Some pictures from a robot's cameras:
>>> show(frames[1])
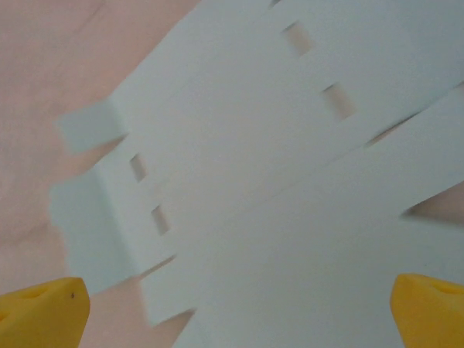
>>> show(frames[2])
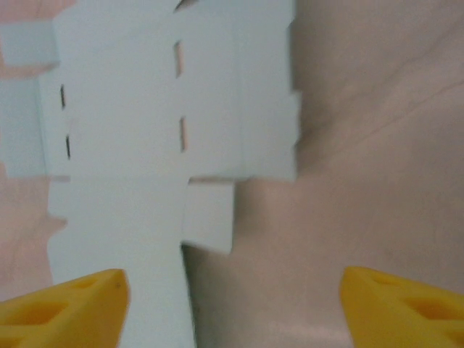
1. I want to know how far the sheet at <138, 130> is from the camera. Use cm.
20.0 centimetres
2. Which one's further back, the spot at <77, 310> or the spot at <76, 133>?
the spot at <76, 133>
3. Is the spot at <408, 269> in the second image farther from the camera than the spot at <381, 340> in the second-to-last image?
no
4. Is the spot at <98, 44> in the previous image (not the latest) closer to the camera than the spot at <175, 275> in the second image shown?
no
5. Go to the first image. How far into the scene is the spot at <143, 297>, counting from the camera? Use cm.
23.4 centimetres
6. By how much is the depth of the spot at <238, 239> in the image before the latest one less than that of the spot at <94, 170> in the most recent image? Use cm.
4.3 centimetres
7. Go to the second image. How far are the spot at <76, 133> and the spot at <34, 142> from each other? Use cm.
8.2 centimetres
